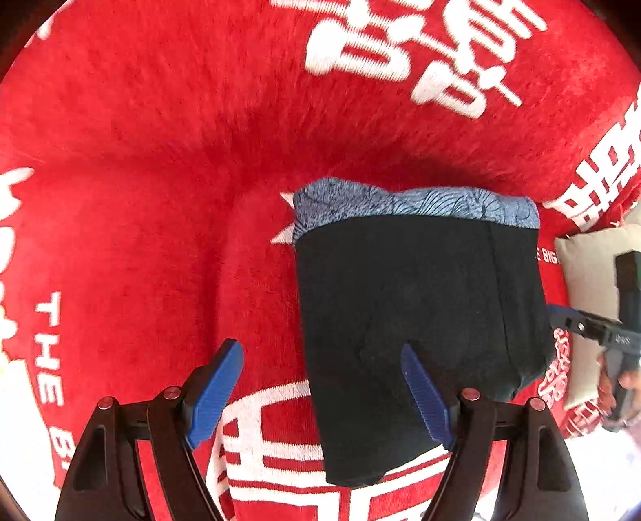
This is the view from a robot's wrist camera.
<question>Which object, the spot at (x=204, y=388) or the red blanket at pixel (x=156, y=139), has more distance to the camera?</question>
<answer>the red blanket at pixel (x=156, y=139)</answer>
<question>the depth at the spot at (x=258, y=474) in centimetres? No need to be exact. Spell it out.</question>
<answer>fifteen centimetres</answer>
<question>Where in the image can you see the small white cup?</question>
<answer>not found</answer>
